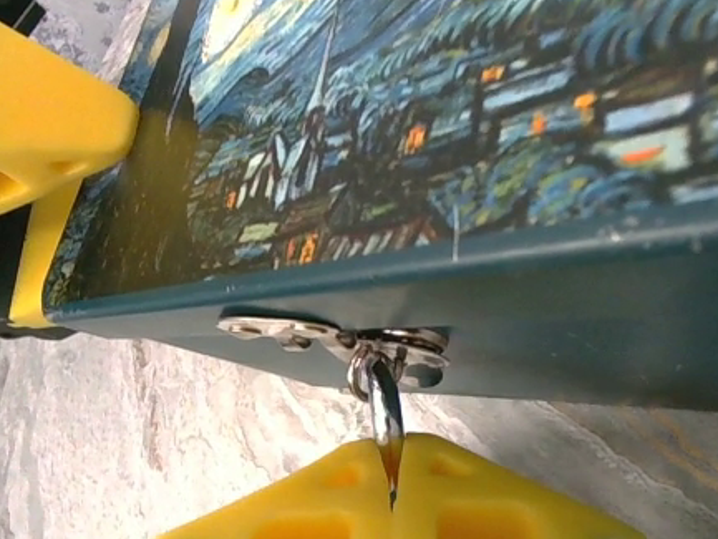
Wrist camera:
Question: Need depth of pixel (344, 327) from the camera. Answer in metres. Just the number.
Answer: 0.089

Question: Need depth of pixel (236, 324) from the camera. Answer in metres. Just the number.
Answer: 0.094

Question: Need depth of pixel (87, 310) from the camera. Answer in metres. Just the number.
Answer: 0.121

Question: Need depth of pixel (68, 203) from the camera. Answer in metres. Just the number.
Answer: 0.156

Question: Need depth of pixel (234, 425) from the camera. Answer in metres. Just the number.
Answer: 0.212

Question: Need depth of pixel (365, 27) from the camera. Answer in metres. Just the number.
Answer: 0.078

